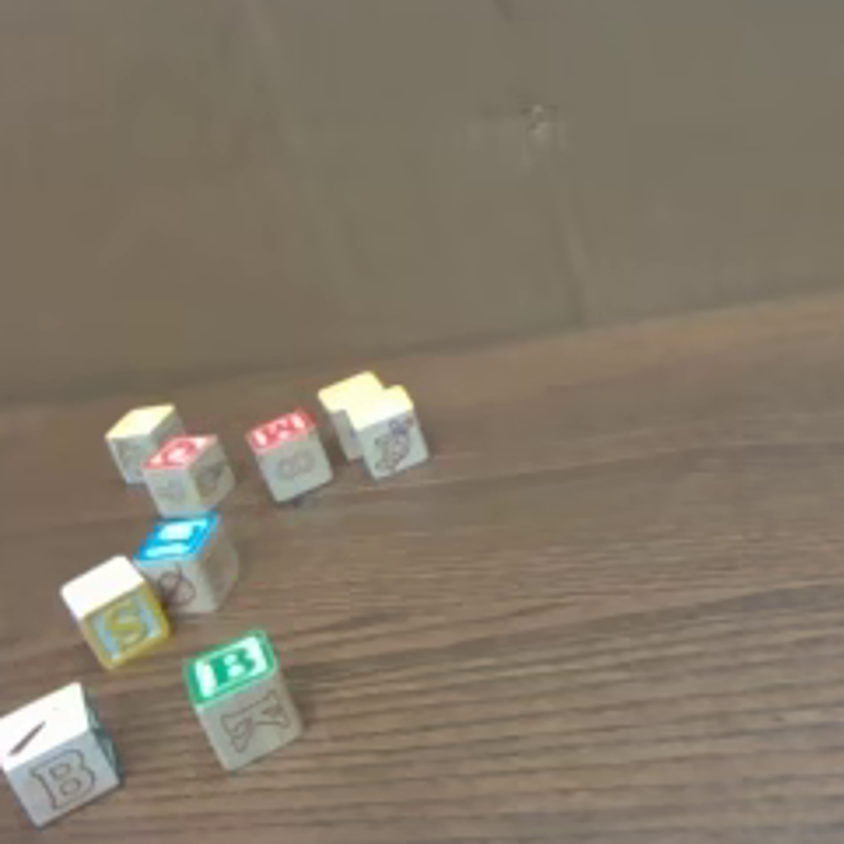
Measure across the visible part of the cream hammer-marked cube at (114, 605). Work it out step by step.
Physical span ≈ 4.1 cm
Opposite edges: (94, 568), (141, 653)
Span in the image = √((141 - 94)² + (653 - 568)²) = 97 px
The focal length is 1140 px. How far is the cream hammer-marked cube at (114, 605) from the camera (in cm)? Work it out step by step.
Distance from the camera = focal length × physical span / span in the image = 1140 × 4.1 / 97 = 48.2 cm
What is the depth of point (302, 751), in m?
0.39
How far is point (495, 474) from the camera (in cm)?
52.8
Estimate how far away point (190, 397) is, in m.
0.73
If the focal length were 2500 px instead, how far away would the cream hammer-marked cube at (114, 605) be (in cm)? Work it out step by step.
Distance from the camera = focal length × physical span / span in the image = 2500 × 4.1 / 97 = 105.7 cm
